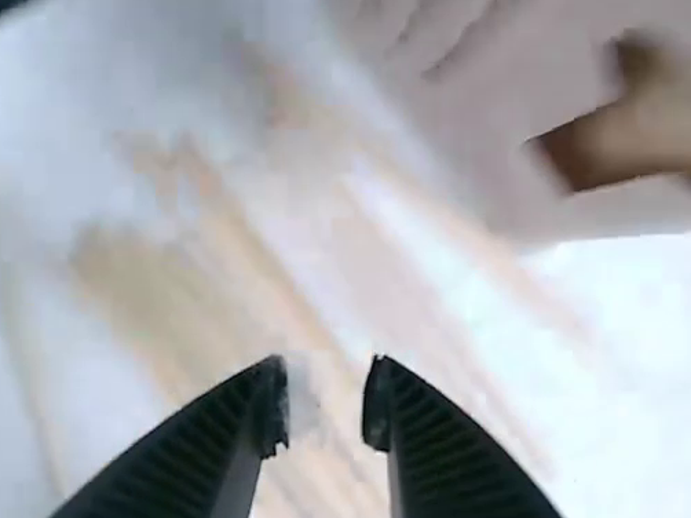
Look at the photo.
Q: Give me the range from the camera to the blurred sticks located at (x=215, y=299). Report lengths in cm.
A: 23.7
Q: From the camera's point of view, is the surface at (x=326, y=369) more than 10 cm away? Answer yes or no.
A: yes
Q: Depth estimate for the surface at (x=552, y=14), please. Report lengths in cm.
A: 14.9
Q: Estimate the distance between the camera and the surface at (x=169, y=80). Report lengths in cm.
A: 24.1
